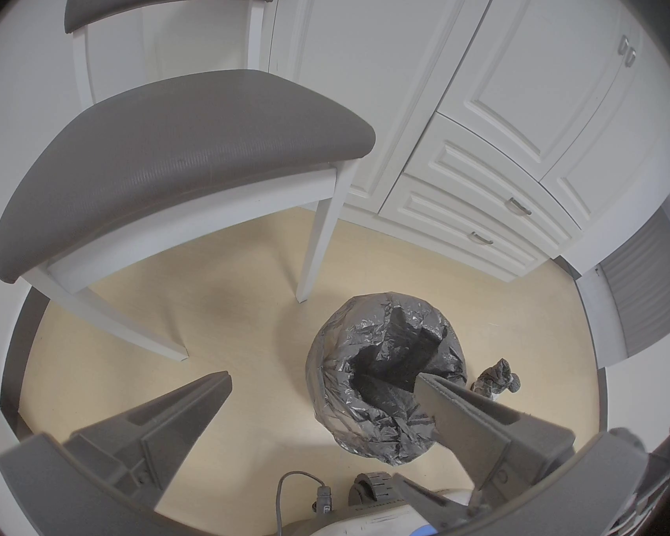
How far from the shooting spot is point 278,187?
191mm

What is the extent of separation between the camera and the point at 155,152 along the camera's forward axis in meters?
0.096

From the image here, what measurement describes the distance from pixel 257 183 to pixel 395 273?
0.581m

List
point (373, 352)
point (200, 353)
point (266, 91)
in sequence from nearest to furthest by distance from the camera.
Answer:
1. point (266, 91)
2. point (373, 352)
3. point (200, 353)

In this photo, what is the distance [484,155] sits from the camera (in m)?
0.432

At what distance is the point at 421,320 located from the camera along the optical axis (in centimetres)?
32.2

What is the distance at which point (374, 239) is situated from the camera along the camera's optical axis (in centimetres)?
73.5

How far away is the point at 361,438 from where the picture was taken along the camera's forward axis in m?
0.210

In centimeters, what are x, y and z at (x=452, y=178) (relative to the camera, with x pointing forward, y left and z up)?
(51.1, -33.4, 25.4)

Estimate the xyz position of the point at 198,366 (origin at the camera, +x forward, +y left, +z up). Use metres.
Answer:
(0.376, 0.312, -0.224)

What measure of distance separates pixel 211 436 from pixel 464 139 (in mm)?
909

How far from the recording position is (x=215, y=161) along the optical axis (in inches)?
4.38

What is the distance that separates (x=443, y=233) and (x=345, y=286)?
41.6 cm

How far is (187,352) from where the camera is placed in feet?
1.250

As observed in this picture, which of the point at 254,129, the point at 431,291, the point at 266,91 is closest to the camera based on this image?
the point at 254,129

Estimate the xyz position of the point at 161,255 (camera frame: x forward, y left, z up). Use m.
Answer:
(0.482, 0.512, 0.042)

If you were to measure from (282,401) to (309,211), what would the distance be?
0.606 metres

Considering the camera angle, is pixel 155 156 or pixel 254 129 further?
pixel 254 129

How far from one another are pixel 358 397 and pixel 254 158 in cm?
28.5

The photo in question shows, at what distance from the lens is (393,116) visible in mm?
419

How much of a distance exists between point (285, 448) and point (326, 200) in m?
0.495

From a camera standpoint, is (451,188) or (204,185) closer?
(204,185)

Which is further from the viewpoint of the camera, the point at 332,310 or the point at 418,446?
the point at 332,310
